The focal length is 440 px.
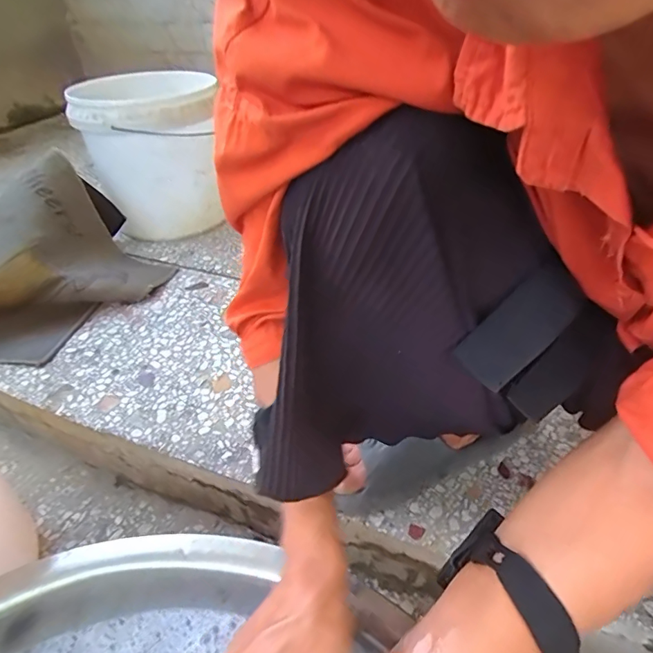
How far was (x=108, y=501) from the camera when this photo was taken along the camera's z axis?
61.0 cm

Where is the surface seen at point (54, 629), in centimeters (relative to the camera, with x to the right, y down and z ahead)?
(-25.4, 28.3, 41.4)

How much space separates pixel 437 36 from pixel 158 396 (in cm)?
55.9

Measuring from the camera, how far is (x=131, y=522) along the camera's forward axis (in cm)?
58.7

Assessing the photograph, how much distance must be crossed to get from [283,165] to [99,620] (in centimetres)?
45.6

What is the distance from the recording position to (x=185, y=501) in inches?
23.85

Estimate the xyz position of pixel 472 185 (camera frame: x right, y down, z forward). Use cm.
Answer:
(6.9, -6.7, 21.0)

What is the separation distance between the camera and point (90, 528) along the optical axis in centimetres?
58.2

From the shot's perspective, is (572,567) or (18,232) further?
(18,232)

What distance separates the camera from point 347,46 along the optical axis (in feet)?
0.606

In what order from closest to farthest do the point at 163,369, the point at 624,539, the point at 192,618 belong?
the point at 624,539 → the point at 192,618 → the point at 163,369

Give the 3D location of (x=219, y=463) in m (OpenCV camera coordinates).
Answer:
(-0.128, 0.164, 0.531)

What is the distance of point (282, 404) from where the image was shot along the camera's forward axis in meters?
0.256

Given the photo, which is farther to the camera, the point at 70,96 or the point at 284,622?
the point at 70,96

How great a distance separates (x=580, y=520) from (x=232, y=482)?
37.2 cm

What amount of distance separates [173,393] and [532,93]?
573 millimetres

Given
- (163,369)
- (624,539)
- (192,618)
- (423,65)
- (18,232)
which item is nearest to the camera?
(423,65)

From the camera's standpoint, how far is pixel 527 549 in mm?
274

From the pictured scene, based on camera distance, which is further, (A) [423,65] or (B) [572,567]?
(B) [572,567]

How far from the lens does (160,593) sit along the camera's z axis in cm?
43.9

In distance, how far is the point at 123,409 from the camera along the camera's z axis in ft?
1.952

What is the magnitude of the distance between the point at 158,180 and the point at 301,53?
32.28 inches

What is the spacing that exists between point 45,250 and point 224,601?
1.971ft
